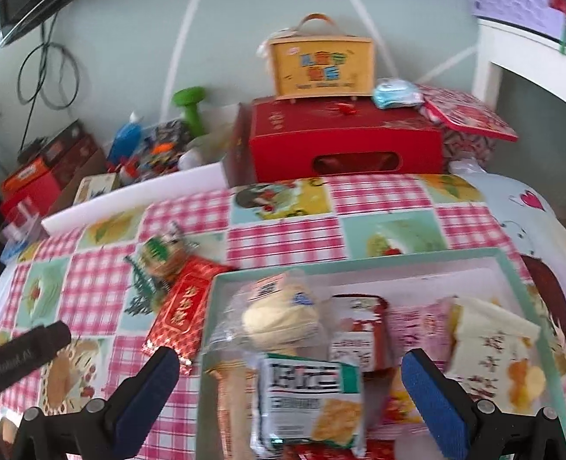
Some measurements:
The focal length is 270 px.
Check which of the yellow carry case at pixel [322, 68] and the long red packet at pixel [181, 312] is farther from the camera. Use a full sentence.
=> Looking at the yellow carry case at pixel [322, 68] and the long red packet at pixel [181, 312], the one further back is the yellow carry case.
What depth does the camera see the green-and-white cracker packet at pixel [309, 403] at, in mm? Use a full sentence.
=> Seen from the camera, the green-and-white cracker packet at pixel [309, 403] lies at a depth of 124 millimeters.
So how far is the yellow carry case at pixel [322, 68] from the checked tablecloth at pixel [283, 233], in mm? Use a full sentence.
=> The checked tablecloth at pixel [283, 233] lies at a distance from the yellow carry case at pixel [322, 68] of about 375 millimeters.
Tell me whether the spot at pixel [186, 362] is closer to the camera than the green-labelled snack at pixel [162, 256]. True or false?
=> True.
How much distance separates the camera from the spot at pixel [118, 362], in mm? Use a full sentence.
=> The spot at pixel [118, 362] has a depth from the camera of 207 millimeters.
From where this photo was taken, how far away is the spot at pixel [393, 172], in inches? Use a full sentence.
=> The camera is separated from the spot at pixel [393, 172] by 16.7 inches.
